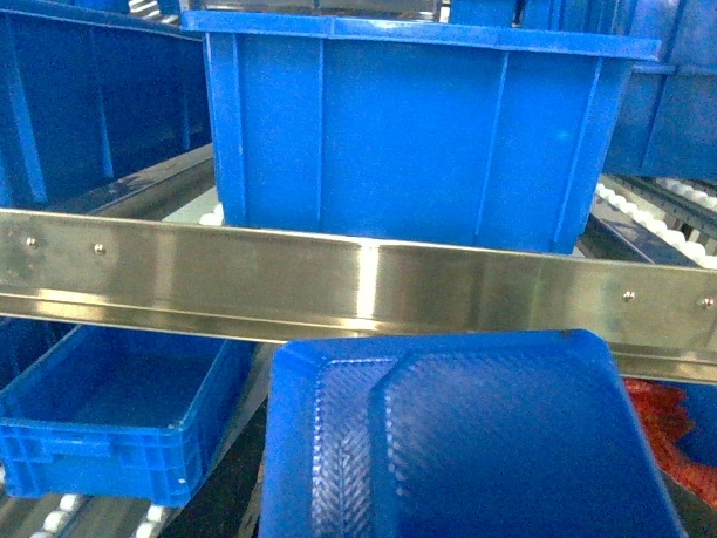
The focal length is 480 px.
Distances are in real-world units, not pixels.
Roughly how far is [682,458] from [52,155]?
1002 mm

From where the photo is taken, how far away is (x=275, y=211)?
40.1cm

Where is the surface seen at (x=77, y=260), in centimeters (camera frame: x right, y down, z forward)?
(-22.1, -0.6, 37.7)

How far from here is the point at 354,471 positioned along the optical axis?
0.220 ft

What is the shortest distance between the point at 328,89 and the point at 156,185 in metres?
0.217

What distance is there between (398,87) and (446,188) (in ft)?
0.276

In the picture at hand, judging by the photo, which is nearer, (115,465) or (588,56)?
(588,56)

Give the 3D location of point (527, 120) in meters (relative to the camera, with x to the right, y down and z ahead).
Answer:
(0.125, -0.110, 0.348)

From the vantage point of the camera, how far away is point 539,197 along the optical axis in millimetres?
373

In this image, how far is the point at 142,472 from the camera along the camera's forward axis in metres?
0.740

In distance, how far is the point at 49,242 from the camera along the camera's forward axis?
372 mm

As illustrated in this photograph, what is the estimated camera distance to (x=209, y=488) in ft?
0.238

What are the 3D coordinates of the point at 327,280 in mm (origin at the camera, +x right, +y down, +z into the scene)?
(-23, 9, 357)

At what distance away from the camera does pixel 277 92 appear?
1.177 feet

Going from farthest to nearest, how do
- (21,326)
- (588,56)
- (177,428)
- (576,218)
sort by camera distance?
(21,326), (177,428), (576,218), (588,56)

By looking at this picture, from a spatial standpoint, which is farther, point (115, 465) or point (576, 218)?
point (115, 465)

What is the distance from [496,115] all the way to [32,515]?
0.889 metres

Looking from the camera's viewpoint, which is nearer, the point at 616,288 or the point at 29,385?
the point at 616,288

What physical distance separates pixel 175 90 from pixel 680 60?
28.40 inches

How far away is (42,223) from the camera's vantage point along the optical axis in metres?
0.366

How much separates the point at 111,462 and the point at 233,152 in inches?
23.43

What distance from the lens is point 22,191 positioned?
1.310ft

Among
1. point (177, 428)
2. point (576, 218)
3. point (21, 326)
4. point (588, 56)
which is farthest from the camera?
point (21, 326)
